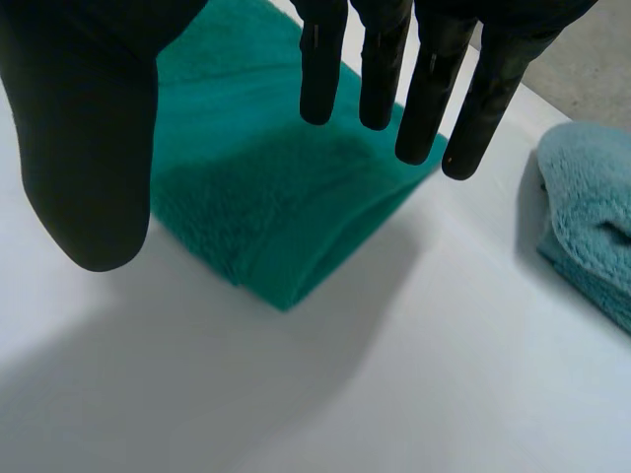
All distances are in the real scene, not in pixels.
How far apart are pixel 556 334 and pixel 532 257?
0.051 m

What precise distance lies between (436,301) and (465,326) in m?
0.017

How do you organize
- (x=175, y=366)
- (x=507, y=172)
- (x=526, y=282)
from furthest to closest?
(x=507, y=172), (x=526, y=282), (x=175, y=366)

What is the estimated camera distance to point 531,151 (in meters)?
0.347

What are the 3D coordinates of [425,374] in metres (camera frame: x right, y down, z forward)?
(0.045, 0.057, 0.155)

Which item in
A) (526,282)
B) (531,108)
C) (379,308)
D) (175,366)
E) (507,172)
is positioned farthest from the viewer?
(531,108)

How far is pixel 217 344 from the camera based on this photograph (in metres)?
0.139

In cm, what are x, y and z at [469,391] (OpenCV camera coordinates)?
(6.4, 6.5, 15.8)

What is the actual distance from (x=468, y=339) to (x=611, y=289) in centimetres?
9.8

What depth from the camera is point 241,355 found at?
0.456 feet

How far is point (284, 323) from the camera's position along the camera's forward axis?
151 millimetres

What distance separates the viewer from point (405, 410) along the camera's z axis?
0.467ft

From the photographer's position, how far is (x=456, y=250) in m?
0.211

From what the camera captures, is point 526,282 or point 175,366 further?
point 526,282

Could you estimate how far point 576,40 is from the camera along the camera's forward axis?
0.505 meters

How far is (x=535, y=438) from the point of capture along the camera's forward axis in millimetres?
155

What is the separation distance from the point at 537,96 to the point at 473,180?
383 millimetres

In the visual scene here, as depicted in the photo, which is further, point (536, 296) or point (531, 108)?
point (531, 108)

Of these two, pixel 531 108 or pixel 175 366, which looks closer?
pixel 175 366

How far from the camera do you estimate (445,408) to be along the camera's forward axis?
0.149m

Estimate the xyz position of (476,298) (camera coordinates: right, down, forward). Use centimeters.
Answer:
(8.2, 3.2, 19.3)

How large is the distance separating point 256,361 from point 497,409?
0.329ft

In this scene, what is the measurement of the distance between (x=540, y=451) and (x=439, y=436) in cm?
4.7
